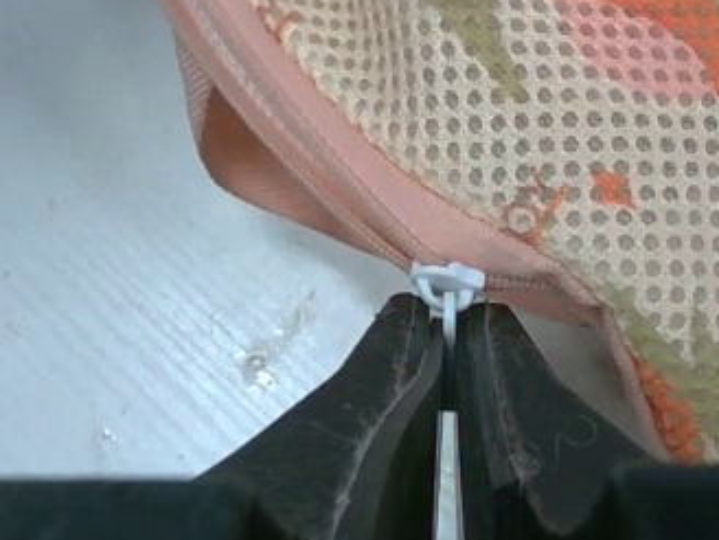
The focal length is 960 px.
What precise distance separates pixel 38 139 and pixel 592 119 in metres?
0.144

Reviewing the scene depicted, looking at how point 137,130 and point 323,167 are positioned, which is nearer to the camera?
point 323,167

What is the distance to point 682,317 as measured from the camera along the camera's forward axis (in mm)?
123

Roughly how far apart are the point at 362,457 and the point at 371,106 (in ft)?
0.220

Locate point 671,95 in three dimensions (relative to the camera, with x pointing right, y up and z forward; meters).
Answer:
(0.045, 0.025, 0.131)

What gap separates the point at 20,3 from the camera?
0.234 meters

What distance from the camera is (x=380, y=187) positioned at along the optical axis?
0.134m

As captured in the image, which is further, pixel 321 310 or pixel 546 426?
pixel 321 310

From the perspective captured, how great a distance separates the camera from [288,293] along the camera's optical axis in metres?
0.208

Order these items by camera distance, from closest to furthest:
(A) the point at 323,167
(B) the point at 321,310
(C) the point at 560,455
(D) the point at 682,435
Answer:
(C) the point at 560,455, (D) the point at 682,435, (A) the point at 323,167, (B) the point at 321,310

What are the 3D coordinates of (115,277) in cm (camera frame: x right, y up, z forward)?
(-5.3, -0.1, 21.8)

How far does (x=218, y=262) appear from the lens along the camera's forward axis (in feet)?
0.698

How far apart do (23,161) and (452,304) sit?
0.137 metres

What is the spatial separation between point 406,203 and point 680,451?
0.049m

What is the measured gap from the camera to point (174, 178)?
0.218 meters

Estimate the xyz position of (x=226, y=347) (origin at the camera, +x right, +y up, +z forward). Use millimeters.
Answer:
(-27, -16, 209)

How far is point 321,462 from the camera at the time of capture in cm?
8.4

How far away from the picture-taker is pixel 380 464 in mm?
85

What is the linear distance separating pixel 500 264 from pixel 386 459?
4.8cm

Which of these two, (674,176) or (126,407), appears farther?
(126,407)

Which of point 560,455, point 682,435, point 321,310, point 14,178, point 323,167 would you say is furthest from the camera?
point 14,178

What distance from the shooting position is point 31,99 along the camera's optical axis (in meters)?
0.230
